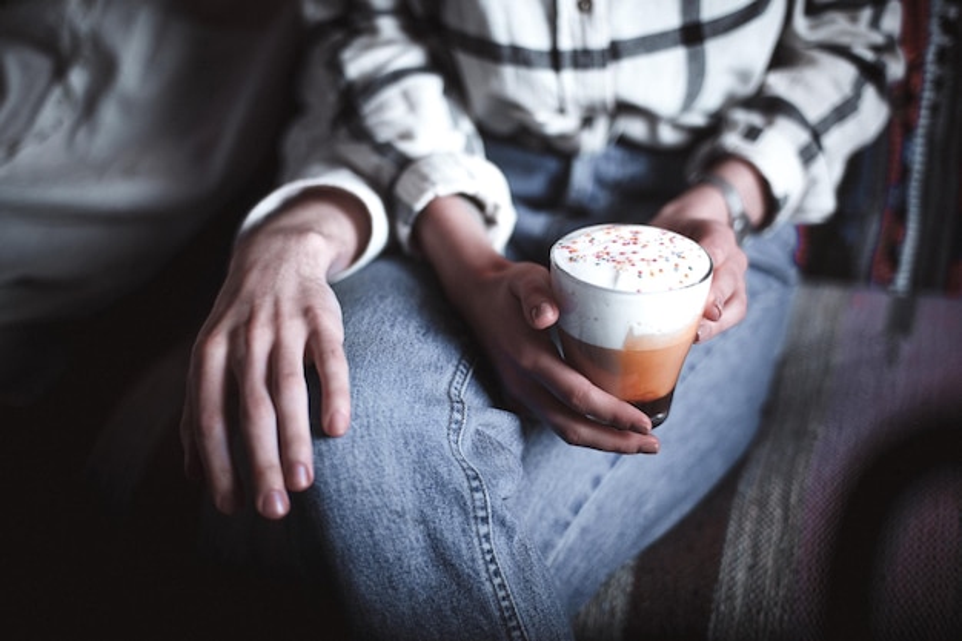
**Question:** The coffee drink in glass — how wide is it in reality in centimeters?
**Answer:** 7.4 centimeters

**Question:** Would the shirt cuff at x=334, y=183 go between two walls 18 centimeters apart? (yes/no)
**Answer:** yes

